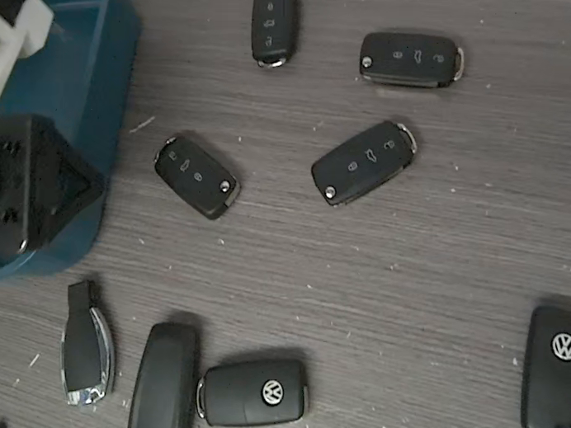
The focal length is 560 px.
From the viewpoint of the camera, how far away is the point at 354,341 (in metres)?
0.352

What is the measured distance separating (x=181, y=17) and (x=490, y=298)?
311 millimetres

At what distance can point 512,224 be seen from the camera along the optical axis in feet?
1.112

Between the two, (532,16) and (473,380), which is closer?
(473,380)

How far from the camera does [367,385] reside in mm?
345

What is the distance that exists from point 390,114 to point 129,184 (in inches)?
7.93

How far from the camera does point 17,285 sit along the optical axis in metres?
0.435

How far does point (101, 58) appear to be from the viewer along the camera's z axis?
40.0 centimetres

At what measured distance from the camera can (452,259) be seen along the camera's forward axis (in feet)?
1.132

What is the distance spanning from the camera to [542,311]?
1.024 feet

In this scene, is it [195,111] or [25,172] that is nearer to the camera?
[25,172]

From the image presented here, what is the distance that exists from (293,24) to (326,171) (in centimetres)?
11.4

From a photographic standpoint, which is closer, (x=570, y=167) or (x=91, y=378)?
(x=570, y=167)

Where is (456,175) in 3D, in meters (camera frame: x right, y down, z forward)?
(0.111, -0.025, 0.355)

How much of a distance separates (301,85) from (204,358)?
0.188 metres

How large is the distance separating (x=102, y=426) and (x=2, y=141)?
0.195m

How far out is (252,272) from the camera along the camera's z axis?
0.382 metres

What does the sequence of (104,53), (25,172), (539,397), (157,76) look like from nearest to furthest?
(25,172), (539,397), (104,53), (157,76)

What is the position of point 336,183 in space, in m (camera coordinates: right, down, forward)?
(0.033, -0.020, 0.361)

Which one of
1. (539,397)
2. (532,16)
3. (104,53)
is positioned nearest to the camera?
(539,397)

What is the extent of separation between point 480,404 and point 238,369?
0.141 metres

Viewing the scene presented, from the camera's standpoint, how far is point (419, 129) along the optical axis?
0.369 metres

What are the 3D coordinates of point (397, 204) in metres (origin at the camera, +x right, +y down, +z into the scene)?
(0.073, -0.008, 0.362)
